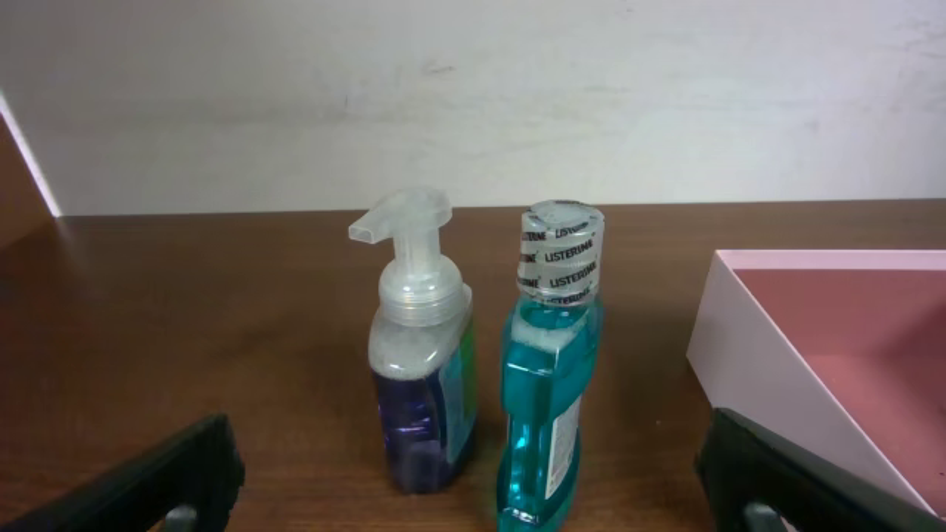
**Question:** sideways offset the teal mouthwash bottle at (x=550, y=376) vs gripper
**Answer:** My estimate is 3 cm to the right.

**Question:** What is the depth value of the teal mouthwash bottle at (x=550, y=376)?
**Answer:** About 18 cm from the camera.

